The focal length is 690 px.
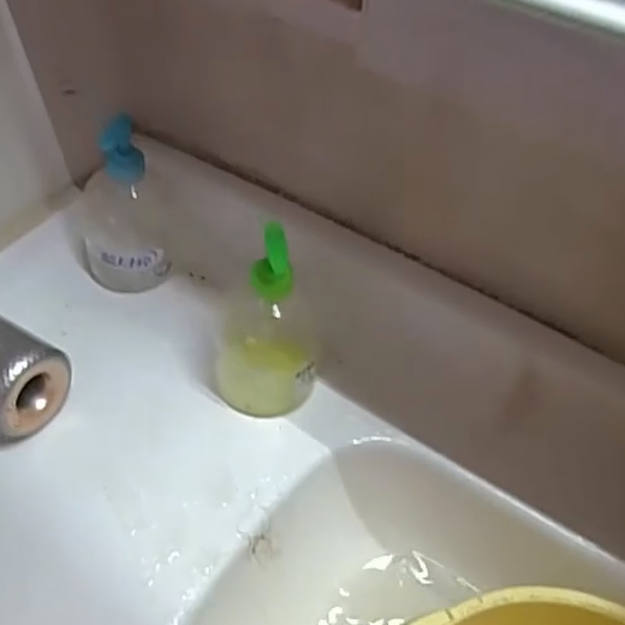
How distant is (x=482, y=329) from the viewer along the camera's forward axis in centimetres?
57.7

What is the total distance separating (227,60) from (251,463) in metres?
0.352

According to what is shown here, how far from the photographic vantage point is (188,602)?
466 millimetres

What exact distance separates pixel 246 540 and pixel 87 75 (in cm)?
46.6

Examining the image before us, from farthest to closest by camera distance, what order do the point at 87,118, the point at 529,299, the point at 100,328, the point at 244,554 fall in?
1. the point at 87,118
2. the point at 100,328
3. the point at 529,299
4. the point at 244,554

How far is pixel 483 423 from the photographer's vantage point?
576mm

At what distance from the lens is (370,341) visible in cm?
60.7

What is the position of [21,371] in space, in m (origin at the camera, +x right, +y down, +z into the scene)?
(-0.213, 0.044, 0.490)

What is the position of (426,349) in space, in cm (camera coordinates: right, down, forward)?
(9.5, 3.2, 59.5)

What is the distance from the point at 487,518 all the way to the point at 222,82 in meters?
0.437

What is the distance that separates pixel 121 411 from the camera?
1.856 ft

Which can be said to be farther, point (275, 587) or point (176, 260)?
point (176, 260)

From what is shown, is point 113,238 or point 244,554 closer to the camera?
point 244,554

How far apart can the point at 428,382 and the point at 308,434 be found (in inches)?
4.47

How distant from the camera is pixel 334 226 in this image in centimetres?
63.0

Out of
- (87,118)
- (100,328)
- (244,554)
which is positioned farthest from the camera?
(87,118)

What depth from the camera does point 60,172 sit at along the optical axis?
0.654 metres

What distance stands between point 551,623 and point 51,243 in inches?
20.70

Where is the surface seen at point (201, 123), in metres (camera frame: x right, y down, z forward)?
(-0.105, -0.176, 0.657)

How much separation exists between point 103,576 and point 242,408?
167 millimetres

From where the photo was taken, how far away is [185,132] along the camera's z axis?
2.189ft

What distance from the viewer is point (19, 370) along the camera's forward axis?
0.490 metres
